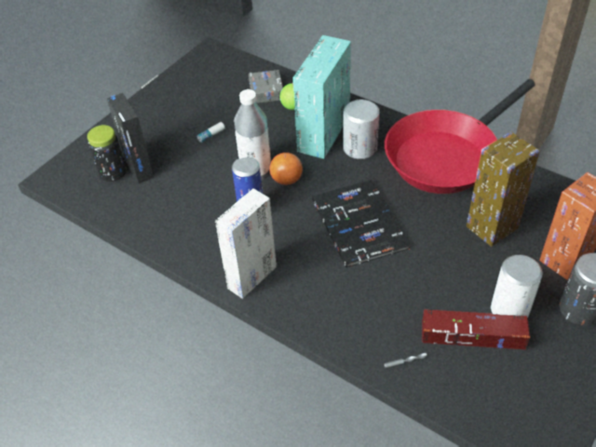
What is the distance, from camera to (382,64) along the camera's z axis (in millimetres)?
3284

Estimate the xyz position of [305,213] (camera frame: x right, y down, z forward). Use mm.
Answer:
(16, -20, 1491)

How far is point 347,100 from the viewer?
1642mm

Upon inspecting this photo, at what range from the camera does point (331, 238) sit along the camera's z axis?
144.4 cm

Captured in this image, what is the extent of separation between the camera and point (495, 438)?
1.155 m

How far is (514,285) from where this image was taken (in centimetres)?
121.1

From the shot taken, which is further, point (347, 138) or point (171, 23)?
point (171, 23)

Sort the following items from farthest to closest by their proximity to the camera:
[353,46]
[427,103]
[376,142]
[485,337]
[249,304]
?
[353,46]
[427,103]
[376,142]
[249,304]
[485,337]

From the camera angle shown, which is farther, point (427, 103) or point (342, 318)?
point (427, 103)

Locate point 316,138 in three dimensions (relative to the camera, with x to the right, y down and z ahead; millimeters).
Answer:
(39, -182, 1562)

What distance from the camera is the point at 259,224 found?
4.184 ft

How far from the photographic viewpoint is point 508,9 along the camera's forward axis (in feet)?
11.599

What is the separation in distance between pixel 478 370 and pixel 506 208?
30.7 cm

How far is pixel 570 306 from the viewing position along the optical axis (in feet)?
4.155

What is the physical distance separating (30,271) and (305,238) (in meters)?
1.480

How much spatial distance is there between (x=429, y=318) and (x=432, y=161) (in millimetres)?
434

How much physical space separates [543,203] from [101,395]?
4.734 ft
